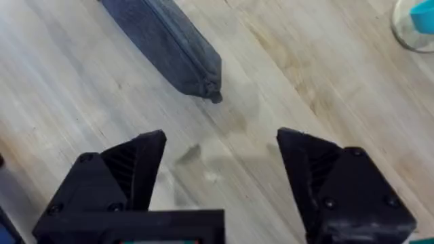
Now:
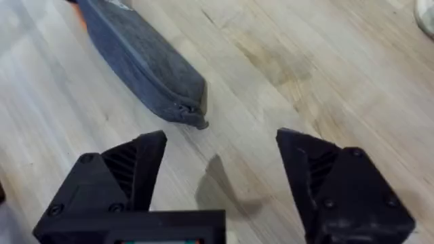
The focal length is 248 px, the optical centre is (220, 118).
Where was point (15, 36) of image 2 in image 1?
out of view
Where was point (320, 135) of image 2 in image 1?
[315, 114]
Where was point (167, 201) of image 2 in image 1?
[183, 165]
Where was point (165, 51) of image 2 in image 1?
[192, 28]
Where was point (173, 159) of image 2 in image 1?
[188, 128]
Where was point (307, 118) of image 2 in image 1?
[306, 99]
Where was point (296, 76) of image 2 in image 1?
[299, 63]
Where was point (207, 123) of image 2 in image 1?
[222, 97]
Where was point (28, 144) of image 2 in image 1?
[28, 107]
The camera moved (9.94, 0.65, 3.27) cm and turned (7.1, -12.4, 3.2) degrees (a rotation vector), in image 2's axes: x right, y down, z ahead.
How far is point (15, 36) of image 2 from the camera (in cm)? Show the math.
Match in image 1: out of view, so can't triangulate
Depth ≈ 43.5 cm
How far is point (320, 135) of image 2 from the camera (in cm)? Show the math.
Match in image 1: (315, 114)
Lens distortion: small
With the camera's turn undone = (315, 114) rotated by (-7.1, 12.4, -3.2) degrees = (384, 139)
Disparity in x = 384 - 320 = 64 px
Pixels from centre = 384 - 220 = 164 px
Depth = (focal length · move right - pixels from centre · move ahead) / disparity = (248 · 9.94 - 164 · 3.27) / 64 = (2465.12 - 536.28) / 64 = 1928.84 / 64 = 30.1 cm
